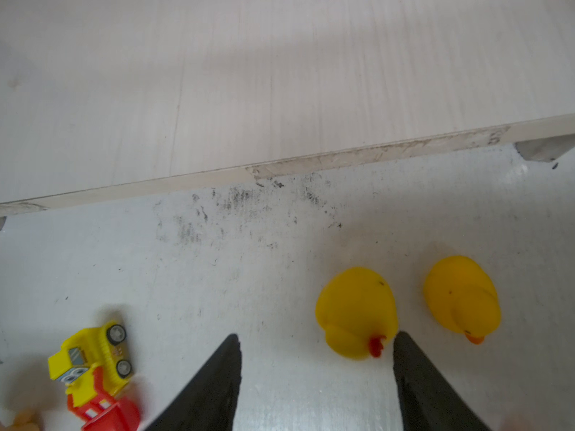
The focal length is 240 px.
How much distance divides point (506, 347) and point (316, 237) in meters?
0.127

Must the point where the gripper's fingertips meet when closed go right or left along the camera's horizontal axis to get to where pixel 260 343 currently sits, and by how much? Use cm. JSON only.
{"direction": "left", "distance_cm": 2.8}

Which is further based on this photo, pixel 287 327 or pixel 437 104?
pixel 287 327

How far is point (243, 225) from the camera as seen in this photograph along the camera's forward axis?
0.198 meters

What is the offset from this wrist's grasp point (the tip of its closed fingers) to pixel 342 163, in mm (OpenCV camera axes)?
(20, -75, 31)

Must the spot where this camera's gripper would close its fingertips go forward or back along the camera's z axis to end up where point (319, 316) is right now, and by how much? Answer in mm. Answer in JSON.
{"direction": "forward", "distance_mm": 25}

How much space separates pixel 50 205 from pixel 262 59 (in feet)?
0.540

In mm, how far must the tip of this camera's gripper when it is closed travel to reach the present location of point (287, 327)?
74

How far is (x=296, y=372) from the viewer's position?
156mm

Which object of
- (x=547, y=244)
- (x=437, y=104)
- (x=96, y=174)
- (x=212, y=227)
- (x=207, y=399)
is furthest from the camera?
(x=212, y=227)

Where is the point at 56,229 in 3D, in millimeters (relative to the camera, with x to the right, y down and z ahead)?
(-223, 12, 260)

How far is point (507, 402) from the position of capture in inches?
4.68

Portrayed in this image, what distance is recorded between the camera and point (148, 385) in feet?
0.605

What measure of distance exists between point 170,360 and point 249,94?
18.0 centimetres

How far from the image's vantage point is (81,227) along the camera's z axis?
25.0cm

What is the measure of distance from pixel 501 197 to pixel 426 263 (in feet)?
0.211

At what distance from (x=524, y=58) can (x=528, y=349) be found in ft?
0.466

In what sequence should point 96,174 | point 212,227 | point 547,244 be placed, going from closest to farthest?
point 547,244
point 96,174
point 212,227

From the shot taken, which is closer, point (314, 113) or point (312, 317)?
point (314, 113)

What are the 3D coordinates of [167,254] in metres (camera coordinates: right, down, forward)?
(-0.098, 0.030, 0.212)

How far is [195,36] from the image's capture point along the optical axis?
0.178 metres

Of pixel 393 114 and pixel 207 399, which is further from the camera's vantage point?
pixel 393 114

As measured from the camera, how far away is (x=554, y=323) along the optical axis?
12.1cm

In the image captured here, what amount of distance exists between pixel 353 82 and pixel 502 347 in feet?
0.530

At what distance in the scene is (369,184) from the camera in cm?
17.6

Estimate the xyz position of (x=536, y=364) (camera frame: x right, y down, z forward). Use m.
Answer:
(0.135, 0.076, 0.119)

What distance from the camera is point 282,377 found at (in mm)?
158
